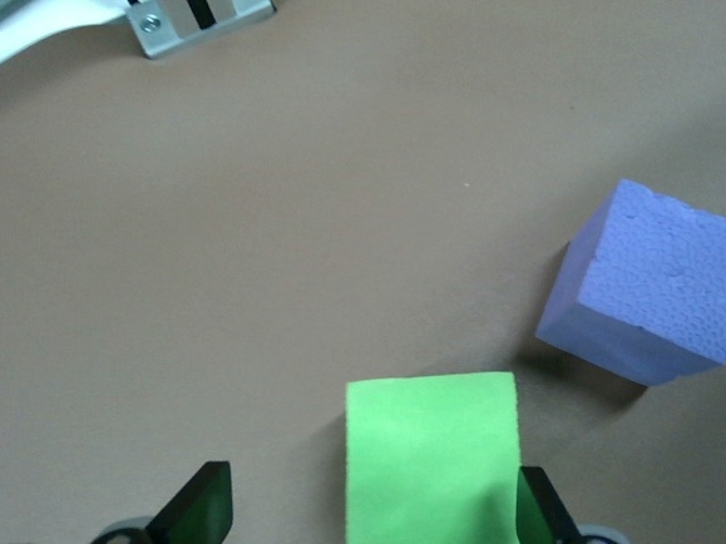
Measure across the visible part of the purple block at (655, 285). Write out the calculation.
Real size ≈ 7.8 cm
Edge pixels: (621, 374), (686, 205)
Size in pixels = √((686 − 621)² + (374 − 205)²) = 181 px
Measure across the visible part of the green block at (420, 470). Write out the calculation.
Real size ≈ 5.7 cm
Edge pixels: (348, 475), (518, 465)
Size in pixels = √((518 − 348)² + (475 − 465)²) = 170 px
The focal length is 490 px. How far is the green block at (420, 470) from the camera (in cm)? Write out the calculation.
Distance from the camera = focal length × real size ÷ size in pixels = 490 × 5.7 ÷ 170 = 16.4 cm
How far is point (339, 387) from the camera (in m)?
0.228
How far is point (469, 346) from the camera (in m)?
0.234
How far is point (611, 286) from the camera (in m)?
0.180
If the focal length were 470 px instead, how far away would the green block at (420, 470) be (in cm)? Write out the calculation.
Distance from the camera = focal length × real size ÷ size in pixels = 470 × 5.7 ÷ 170 = 15.8 cm
